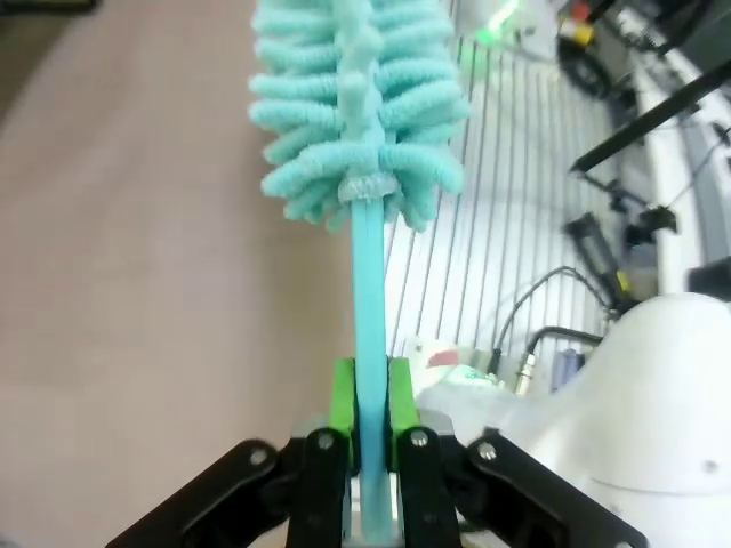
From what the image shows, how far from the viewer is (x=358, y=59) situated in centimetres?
10.6

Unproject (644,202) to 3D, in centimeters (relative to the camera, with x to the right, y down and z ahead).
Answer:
(49.9, -14.4, 63.1)

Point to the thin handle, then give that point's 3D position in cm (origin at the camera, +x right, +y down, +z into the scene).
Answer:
(366, 275), at (-0.1, -0.2, 12.4)

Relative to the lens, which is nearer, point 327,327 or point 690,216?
point 327,327

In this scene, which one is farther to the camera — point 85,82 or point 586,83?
point 586,83

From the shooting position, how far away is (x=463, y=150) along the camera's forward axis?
0.63 m

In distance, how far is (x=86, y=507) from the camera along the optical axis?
269mm

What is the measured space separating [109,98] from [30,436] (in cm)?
34.7

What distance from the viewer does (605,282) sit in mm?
646

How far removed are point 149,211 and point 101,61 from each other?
0.696ft

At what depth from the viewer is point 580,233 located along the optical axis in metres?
0.64

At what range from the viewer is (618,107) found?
770 mm

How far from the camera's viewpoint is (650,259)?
65.2 cm

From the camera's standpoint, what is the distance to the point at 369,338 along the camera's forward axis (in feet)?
0.42

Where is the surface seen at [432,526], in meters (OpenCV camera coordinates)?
(0.014, 0.054, 0.080)

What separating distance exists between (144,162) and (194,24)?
0.640ft

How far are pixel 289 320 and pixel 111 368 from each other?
0.549 feet

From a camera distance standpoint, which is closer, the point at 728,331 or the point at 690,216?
the point at 728,331
